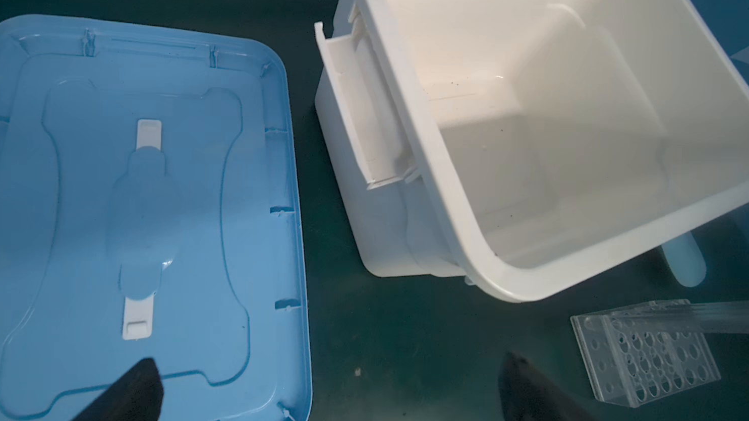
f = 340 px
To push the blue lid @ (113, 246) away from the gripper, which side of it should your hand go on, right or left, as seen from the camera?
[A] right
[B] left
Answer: A
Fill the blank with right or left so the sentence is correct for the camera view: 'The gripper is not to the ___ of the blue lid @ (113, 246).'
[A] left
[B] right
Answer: A
